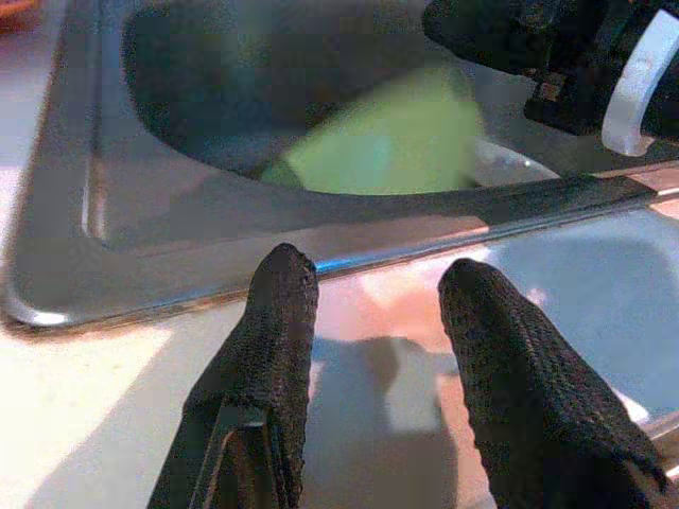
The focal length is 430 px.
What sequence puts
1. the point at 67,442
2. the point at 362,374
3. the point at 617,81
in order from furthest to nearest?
the point at 617,81 → the point at 362,374 → the point at 67,442

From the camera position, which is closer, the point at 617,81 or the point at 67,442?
the point at 67,442

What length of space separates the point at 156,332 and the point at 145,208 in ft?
0.168

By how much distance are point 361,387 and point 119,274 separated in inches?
2.89

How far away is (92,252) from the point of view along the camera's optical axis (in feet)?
0.400

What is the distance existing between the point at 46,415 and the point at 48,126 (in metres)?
0.126

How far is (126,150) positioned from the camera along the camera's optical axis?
0.165 metres

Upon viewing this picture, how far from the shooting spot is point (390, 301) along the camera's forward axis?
0.429ft

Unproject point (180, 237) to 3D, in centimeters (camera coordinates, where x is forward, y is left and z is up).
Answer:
(13.4, 5.1, 0.8)

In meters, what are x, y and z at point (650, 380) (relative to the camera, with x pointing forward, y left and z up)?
(0.126, -0.090, -0.034)

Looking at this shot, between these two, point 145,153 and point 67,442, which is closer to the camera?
point 67,442

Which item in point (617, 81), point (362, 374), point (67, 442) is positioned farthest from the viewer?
point (617, 81)

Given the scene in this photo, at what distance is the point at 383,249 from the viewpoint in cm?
14.0

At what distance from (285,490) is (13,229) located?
11.8 centimetres

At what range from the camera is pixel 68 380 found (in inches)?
3.95

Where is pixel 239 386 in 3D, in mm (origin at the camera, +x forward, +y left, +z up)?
(63, 15, -18)

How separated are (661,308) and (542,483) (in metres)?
0.122

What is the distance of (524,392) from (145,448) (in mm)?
79

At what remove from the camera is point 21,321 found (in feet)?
0.348

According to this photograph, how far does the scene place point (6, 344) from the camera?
10.3 cm

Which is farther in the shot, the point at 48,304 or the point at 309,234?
the point at 309,234

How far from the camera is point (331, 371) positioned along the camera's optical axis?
113mm

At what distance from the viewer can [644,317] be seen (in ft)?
0.472
